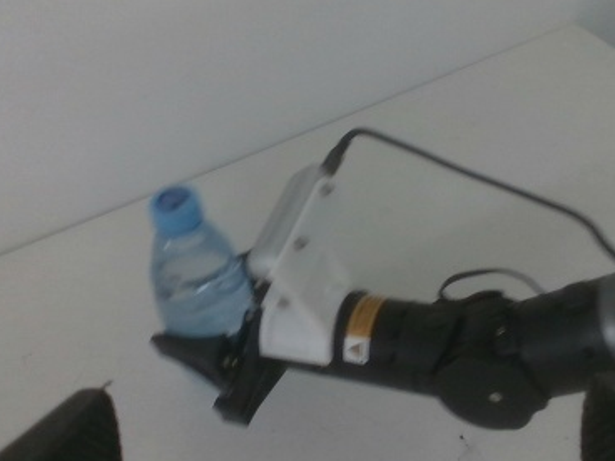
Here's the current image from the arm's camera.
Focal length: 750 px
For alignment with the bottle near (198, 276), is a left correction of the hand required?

yes

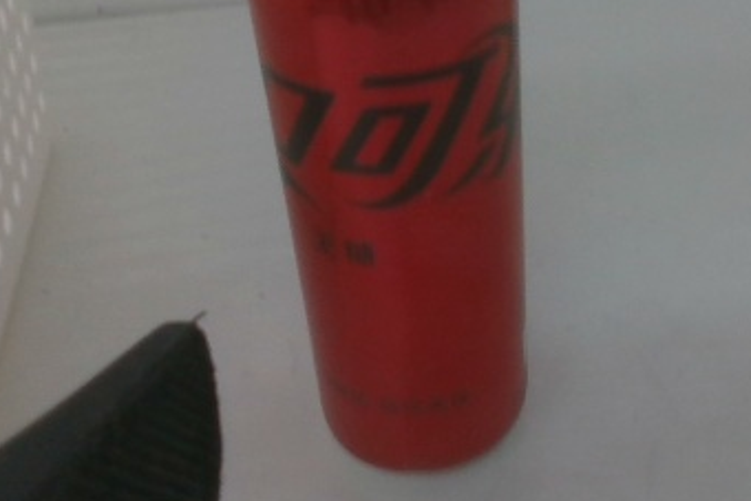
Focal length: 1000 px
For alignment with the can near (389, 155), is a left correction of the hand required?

yes

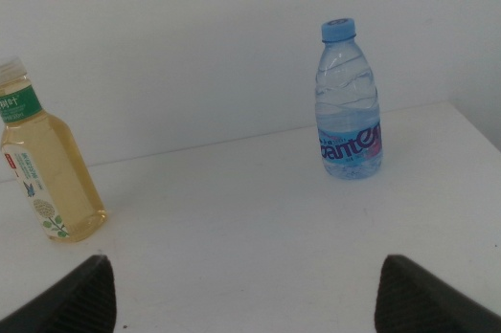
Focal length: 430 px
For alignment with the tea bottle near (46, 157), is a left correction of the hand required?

yes

